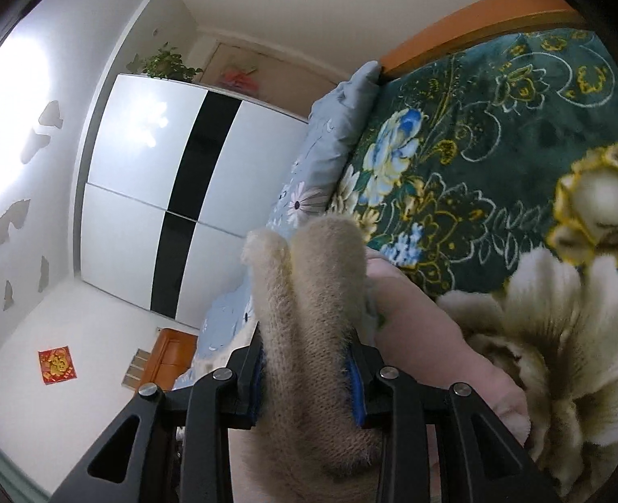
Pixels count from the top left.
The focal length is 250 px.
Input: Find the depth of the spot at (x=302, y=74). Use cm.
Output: 279.1 centimetres, roughly.
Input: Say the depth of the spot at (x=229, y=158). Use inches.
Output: It's roughly 67.8 inches from the lens.
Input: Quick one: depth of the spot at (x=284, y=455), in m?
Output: The depth is 0.070 metres.
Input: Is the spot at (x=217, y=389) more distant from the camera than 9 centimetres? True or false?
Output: false
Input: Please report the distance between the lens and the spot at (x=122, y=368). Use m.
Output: The camera is 1.388 metres from the spot at (x=122, y=368).
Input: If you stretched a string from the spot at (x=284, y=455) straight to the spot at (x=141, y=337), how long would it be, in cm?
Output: About 236.9 centimetres apart.
